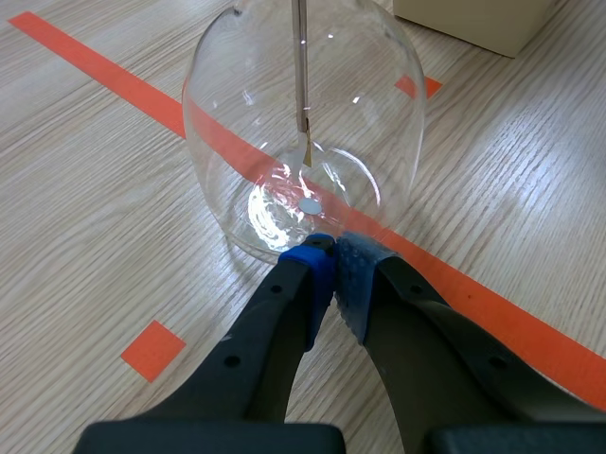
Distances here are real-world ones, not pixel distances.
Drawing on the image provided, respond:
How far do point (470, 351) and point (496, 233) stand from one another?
12.5cm

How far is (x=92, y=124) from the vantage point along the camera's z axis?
0.233 metres

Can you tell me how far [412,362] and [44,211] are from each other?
0.205 m

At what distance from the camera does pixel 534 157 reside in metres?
0.199

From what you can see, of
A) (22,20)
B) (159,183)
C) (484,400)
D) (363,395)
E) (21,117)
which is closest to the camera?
(484,400)

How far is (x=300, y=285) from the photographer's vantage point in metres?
0.094

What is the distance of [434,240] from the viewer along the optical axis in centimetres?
17.6

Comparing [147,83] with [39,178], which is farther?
[147,83]

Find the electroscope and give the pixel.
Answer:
(237, 113)

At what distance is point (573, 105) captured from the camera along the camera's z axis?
218 millimetres

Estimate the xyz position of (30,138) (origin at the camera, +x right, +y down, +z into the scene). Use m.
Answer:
(-0.172, -0.060, 0.230)

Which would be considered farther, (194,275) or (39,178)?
(39,178)

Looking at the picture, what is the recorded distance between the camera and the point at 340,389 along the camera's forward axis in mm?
144

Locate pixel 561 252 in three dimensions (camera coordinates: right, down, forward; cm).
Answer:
(11.7, 0.8, 16.9)

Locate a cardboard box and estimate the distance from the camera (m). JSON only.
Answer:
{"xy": [473, 24], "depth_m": 0.244}

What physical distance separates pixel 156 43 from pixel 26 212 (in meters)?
0.158

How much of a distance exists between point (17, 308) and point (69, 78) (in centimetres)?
17.5

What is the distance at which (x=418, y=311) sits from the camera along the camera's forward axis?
0.082m

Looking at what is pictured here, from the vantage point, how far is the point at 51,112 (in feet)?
0.794
